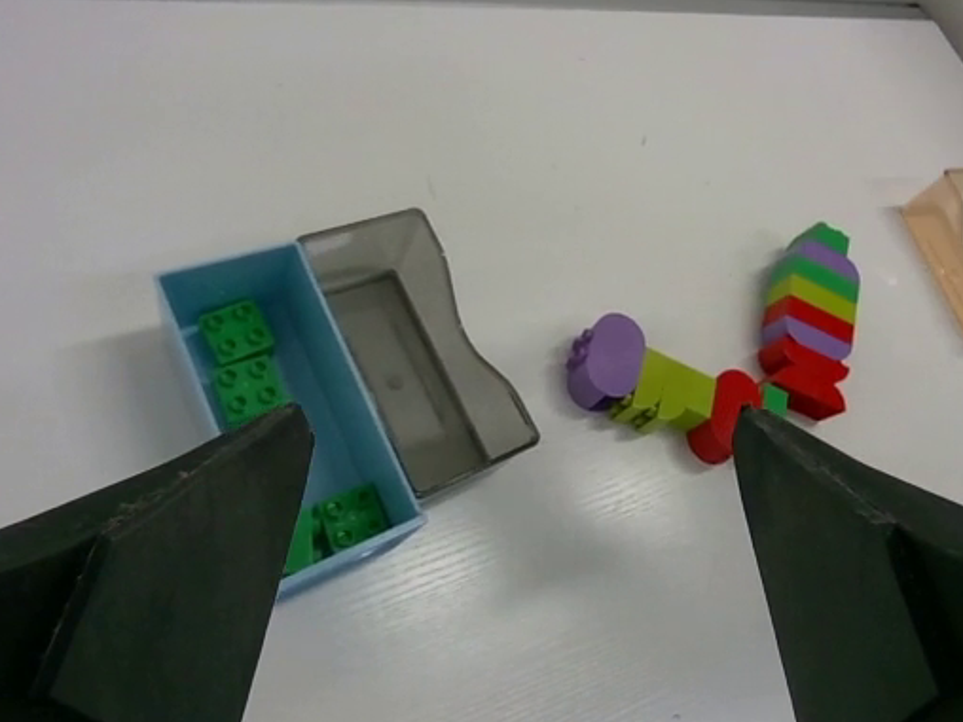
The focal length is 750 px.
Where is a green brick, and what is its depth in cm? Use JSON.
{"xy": [234, 332], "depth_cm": 41.4}
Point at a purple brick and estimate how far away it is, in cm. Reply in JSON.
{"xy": [605, 361], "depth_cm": 49.0}
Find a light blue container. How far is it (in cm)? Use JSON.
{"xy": [351, 455], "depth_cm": 42.6}
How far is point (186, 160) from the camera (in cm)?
47.3
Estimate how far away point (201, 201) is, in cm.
46.4
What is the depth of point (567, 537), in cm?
46.0
